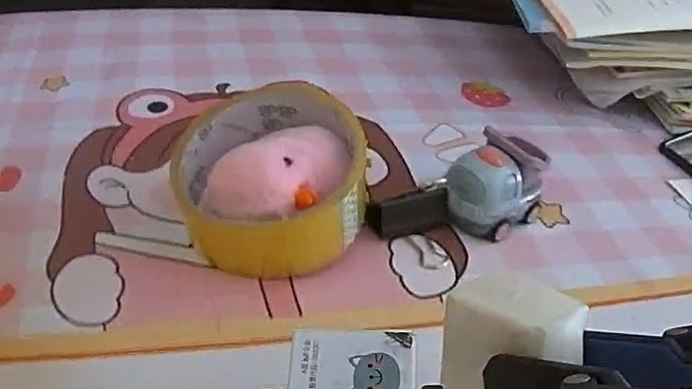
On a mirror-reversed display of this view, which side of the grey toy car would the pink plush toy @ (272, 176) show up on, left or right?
right

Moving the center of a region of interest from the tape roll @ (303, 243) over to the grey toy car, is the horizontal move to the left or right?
right

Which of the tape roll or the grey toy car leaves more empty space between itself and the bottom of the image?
the grey toy car

